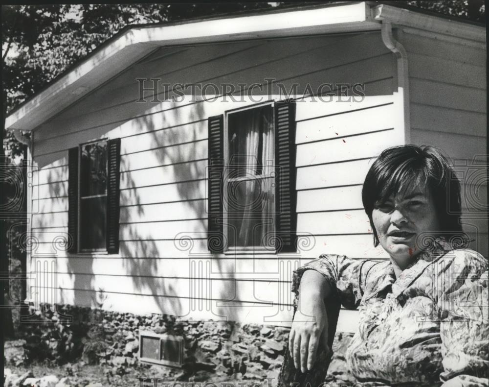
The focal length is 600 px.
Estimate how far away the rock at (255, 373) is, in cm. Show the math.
Edges: (244, 375), (267, 375)
Physical size ~ 20.7 cm
Apparent size = 267 - 244 = 23 px
Distance from the camera = focal length * physical size / apparent size = 600 * 20.7 / 23 = 540.0 cm
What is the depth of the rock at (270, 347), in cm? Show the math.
Edges: (260, 346), (283, 352)
Physical size ~ 21.4 cm
Apparent size = sqrt((283 - 260)**2 + (352 - 346)**2) = 24 px
Distance from the camera = focal length * physical size / apparent size = 600 * 21.4 / 24 = 535.0 cm
